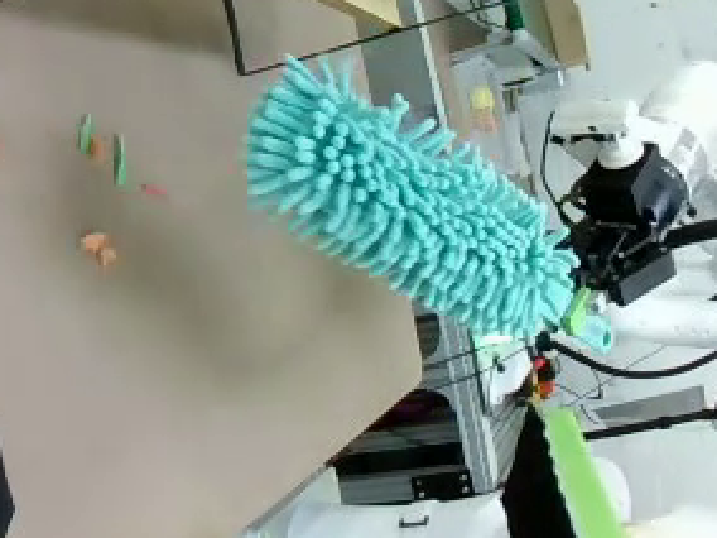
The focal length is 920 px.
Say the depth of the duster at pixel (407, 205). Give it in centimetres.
roughly 55.8 cm
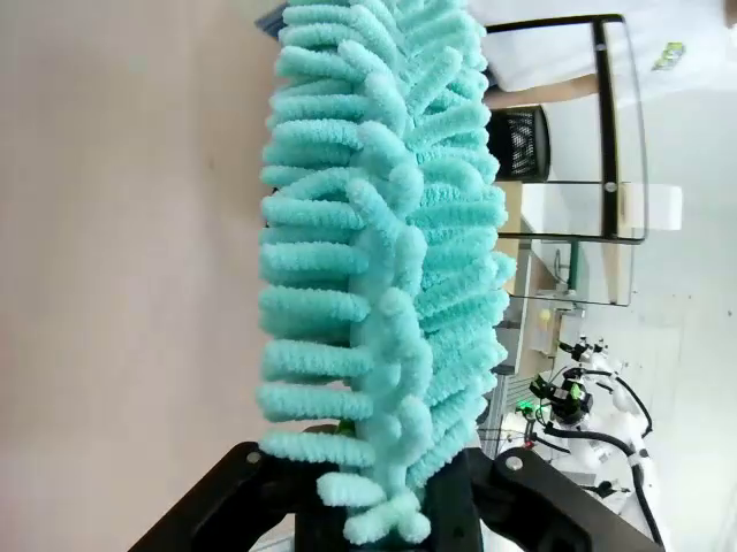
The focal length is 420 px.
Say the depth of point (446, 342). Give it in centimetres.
roughly 9.4 cm
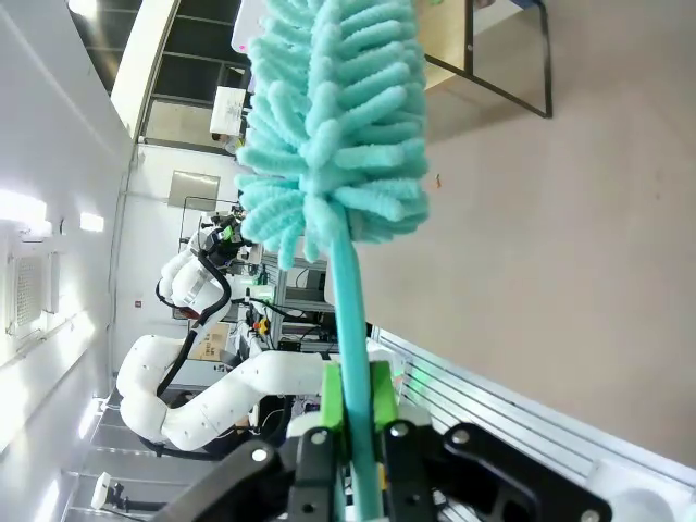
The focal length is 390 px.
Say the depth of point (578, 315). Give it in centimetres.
roughly 41.5 cm
